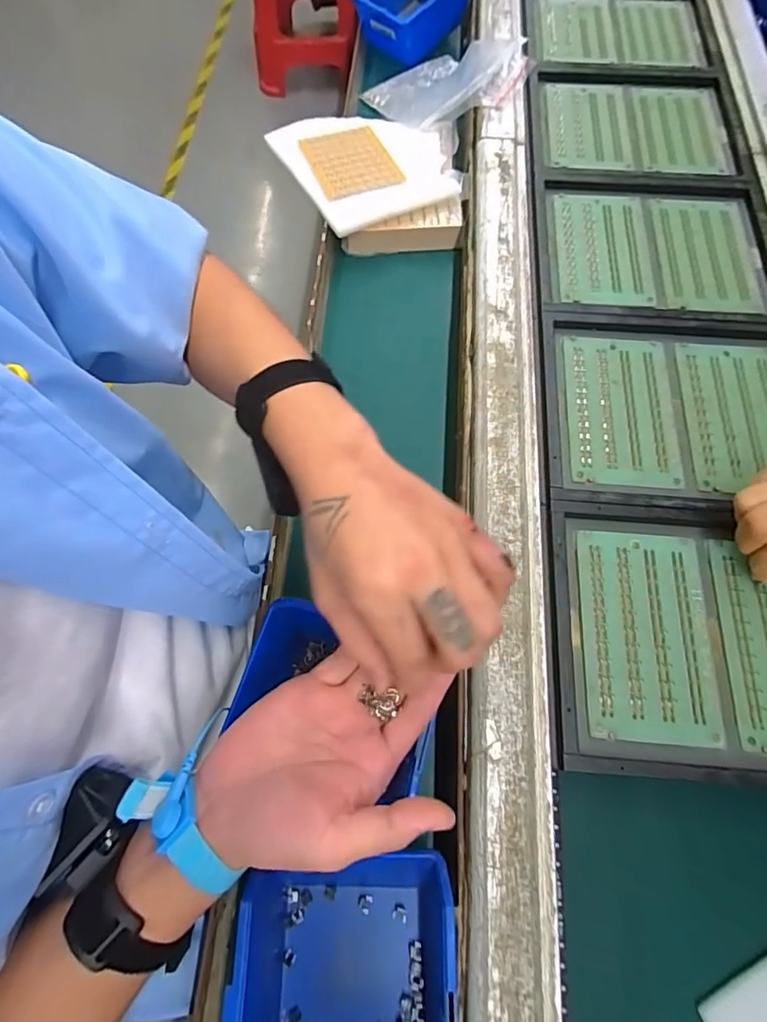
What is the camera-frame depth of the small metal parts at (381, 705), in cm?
30.0
